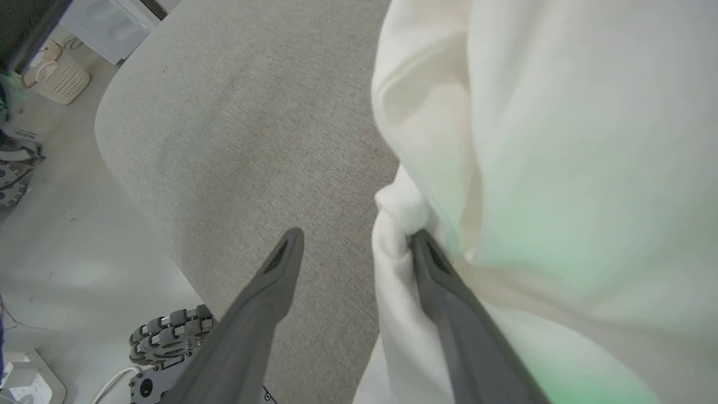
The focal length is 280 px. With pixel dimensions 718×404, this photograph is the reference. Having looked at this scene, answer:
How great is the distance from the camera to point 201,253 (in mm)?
173

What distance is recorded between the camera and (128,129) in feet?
0.787

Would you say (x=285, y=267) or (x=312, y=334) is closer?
(x=285, y=267)

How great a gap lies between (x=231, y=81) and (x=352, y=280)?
173 millimetres

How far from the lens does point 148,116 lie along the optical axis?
0.233 m

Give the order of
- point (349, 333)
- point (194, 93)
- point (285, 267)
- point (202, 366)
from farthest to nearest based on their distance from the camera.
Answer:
point (194, 93) > point (349, 333) > point (285, 267) > point (202, 366)

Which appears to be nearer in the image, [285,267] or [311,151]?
[285,267]

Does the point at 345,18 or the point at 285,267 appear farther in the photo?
the point at 345,18

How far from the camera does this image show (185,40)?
249 mm

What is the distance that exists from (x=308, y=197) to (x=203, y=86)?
14.5 centimetres

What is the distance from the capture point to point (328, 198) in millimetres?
149

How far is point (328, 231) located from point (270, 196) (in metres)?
0.045

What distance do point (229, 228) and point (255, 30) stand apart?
0.158 meters

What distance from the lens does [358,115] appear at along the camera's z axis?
0.517ft

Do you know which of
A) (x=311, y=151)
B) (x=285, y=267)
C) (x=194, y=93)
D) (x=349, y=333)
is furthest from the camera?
(x=194, y=93)

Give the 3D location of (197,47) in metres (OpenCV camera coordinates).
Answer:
(-0.141, -0.135, 0.238)

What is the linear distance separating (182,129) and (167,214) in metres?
0.068

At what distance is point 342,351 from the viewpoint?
0.407ft

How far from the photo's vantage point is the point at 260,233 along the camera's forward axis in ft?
0.519

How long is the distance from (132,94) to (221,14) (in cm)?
11.5

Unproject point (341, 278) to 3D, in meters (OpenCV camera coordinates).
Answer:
(-0.008, 0.038, 0.134)

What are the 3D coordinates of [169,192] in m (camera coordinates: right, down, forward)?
(-0.136, -0.006, 0.197)

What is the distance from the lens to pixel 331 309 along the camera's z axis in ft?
0.431
